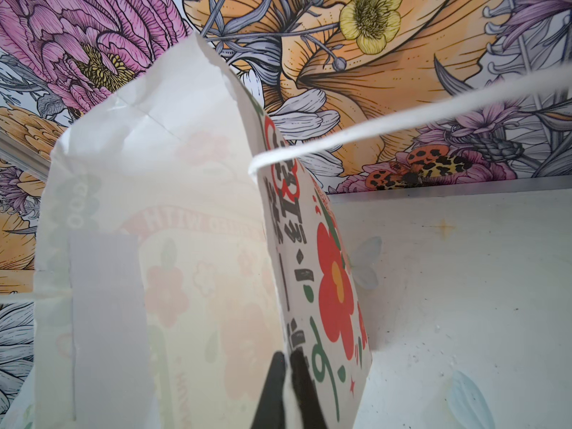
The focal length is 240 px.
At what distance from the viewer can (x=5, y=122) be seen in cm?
55.9

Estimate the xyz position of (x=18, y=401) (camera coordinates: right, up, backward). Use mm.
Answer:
(-651, -426, -565)

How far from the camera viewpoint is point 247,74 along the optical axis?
32.4 centimetres

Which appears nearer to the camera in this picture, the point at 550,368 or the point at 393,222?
the point at 550,368

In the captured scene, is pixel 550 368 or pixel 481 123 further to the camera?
pixel 481 123

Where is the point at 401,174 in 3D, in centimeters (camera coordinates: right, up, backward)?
(19.4, 6.1, -40.5)

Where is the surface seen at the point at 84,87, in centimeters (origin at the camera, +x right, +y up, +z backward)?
(-33.5, 19.6, -41.4)

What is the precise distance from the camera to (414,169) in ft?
1.277

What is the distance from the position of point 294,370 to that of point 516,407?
1.016 ft

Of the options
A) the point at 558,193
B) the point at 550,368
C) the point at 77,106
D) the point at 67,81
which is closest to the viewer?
the point at 550,368

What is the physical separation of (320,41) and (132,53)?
25.8 cm

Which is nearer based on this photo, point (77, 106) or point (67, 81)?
point (67, 81)

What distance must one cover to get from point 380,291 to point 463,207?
0.556 ft

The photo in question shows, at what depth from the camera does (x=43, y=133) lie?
0.558 m

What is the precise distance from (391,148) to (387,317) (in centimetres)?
22.9

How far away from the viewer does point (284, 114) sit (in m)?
0.360

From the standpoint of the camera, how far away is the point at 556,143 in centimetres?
30.3

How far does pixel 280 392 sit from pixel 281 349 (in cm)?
15.2

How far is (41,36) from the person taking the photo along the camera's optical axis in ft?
1.165

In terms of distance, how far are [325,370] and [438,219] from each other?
13.12 inches

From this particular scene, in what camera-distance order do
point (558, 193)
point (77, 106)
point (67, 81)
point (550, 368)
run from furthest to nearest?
point (77, 106) → point (67, 81) → point (558, 193) → point (550, 368)

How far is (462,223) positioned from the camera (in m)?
0.341

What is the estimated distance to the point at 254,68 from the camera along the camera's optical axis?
0.315 meters
